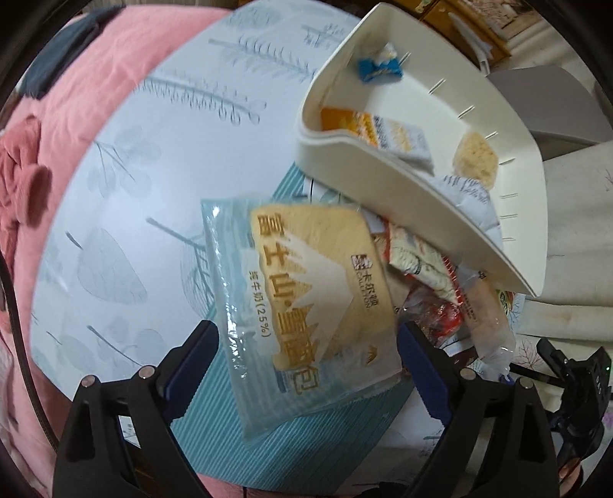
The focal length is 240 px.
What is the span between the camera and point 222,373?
173 mm

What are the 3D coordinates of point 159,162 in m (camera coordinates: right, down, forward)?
(-0.127, -0.085, 0.165)

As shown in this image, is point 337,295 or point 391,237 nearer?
point 337,295

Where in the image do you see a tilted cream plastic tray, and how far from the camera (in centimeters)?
[383, 184], 14.5 centimeters

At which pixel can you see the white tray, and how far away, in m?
(326, 149), 0.132 m

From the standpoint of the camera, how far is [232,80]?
181mm

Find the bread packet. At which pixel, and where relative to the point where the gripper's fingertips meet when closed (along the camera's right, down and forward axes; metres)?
(303, 291), offset (-0.001, -0.017, 0.002)

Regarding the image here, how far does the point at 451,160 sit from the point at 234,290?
0.292 metres

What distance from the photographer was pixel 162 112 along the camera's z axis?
164 mm

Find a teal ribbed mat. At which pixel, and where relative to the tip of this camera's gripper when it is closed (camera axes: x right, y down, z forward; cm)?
[215,425], offset (-8.4, 12.0, 3.7)

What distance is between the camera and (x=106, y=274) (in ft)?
0.494

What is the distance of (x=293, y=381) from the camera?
0.119m

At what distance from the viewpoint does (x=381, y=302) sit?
0.508 feet

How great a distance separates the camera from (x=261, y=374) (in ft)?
0.379

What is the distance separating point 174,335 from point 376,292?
161 mm

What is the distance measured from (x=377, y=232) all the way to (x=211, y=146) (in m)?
0.165

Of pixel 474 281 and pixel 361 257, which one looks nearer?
pixel 361 257

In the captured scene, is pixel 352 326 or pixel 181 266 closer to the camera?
pixel 352 326

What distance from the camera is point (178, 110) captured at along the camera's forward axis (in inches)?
6.61

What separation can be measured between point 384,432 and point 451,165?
1.104 ft

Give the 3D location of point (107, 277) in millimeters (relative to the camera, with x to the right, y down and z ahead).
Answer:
(-172, 16, 151)
